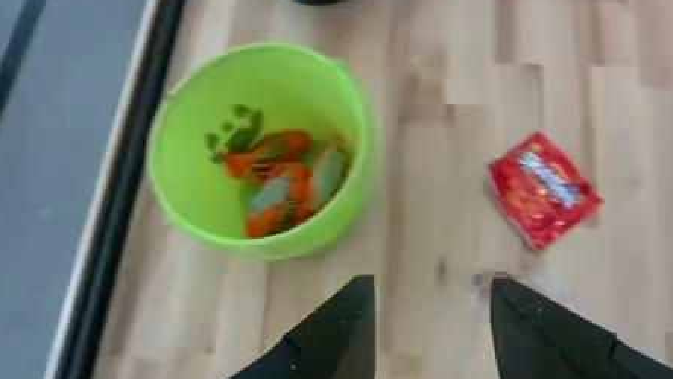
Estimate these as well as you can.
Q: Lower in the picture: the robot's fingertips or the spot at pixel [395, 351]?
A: The spot at pixel [395, 351].
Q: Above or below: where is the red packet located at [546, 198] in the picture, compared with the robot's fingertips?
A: Above.
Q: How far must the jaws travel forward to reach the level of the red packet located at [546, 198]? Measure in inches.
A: Approx. 11.4 in.
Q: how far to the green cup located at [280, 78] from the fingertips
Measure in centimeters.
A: Approx. 30.3 cm.
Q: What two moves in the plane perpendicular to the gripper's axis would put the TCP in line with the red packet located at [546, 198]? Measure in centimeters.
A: Right by 11.8 cm and down by 7.3 cm.
